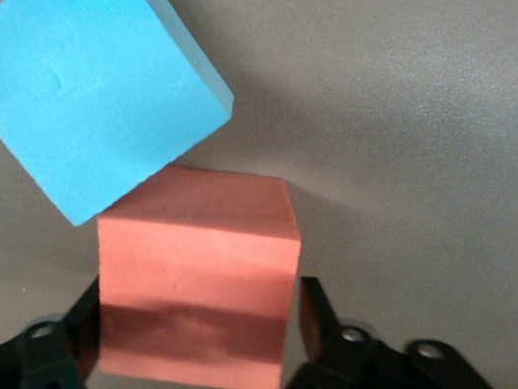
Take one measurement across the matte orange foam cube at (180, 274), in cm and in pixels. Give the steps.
Real span ≈ 6.0 cm
Opposite edges: (100, 266), (291, 287)
Span in pixels = √((291 − 100)² + (287 − 266)²) = 192 px
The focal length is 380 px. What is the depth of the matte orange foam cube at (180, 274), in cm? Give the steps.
Distance = focal length × real span / span in pixels = 380 × 6.0 / 192 = 11.9 cm
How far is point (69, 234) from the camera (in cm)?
18.1
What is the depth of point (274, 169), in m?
0.170
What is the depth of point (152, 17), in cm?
9.7
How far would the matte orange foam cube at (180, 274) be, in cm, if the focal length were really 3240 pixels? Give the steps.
Distance = focal length × real span / span in pixels = 3240 × 6.0 / 192 = 101.2 cm
